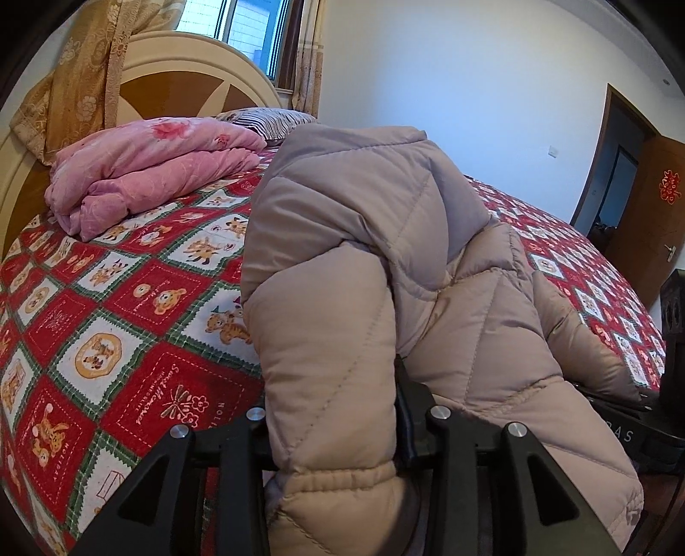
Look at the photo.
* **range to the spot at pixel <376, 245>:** 10.6 centimeters
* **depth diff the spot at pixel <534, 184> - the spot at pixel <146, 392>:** 154.0 centimeters
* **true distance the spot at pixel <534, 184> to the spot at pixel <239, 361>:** 248.0 centimeters
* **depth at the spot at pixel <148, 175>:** 33.7 centimeters
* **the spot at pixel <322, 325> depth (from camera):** 8.7 centimeters
